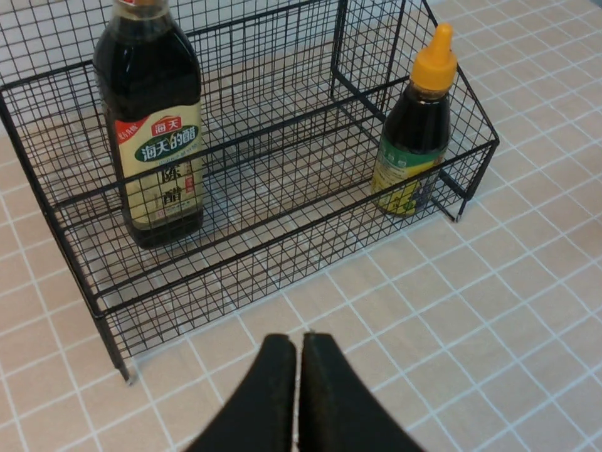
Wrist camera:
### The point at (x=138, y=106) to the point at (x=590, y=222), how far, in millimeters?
477 millimeters.

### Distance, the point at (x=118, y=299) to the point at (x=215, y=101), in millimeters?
286 millimeters.

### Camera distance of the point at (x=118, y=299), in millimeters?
494 millimeters.

